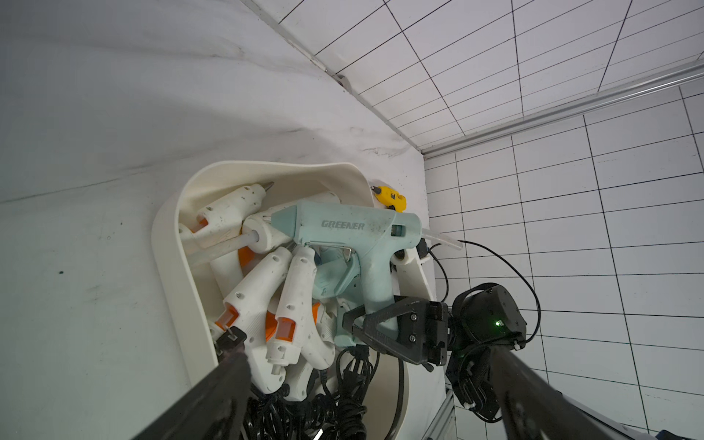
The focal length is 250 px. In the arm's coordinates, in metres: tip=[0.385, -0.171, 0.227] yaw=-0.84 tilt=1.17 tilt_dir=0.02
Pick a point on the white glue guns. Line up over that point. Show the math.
White glue guns: pixel (263, 289)
Spot straight below the gripper: (150, 329)
Offset right in the image ≈ 0.060 m
Offset up in the image ≈ 0.031 m
Image right, in the arm's axes = (cos(yaw), sin(yaw)) = (cos(-0.84), sin(-0.84)) = (0.667, -0.745)
Image up, in the arm's axes = (-sin(yaw), cos(yaw)) = (0.745, 0.667)
Move = offset right · image right + offset up · image up = 0.060 · (0.667, -0.745) + 0.031 · (0.745, 0.667) = (0.063, -0.024) m
New position = tip + move = (0.385, -0.171) + (0.063, -0.024) = (0.448, -0.195) m
Distance to move = √(0.063² + (-0.024)²) = 0.067 m
Lined up already (within 0.02 m)? 0.067 ≥ 0.02, so no
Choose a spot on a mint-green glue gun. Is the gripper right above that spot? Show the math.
Mint-green glue gun: pixel (342, 227)
Spot straight below the gripper: (150, 329)
Offset right in the image ≈ 0.079 m
Offset up in the image ≈ 0.079 m
Image right, in the arm's axes = (cos(yaw), sin(yaw)) = (cos(-0.84), sin(-0.84)) = (0.667, -0.745)
Image up, in the arm's axes = (-sin(yaw), cos(yaw)) = (0.745, 0.667)
Move = offset right · image right + offset up · image up = 0.079 · (0.667, -0.745) + 0.079 · (0.745, 0.667) = (0.112, -0.006) m
New position = tip + move = (0.385, -0.171) + (0.112, -0.006) = (0.497, -0.177) m
Distance to move = √(0.112² + (-0.006)²) = 0.112 m
Lined up (within 0.02 m)? 0.112 ≥ 0.02, so no
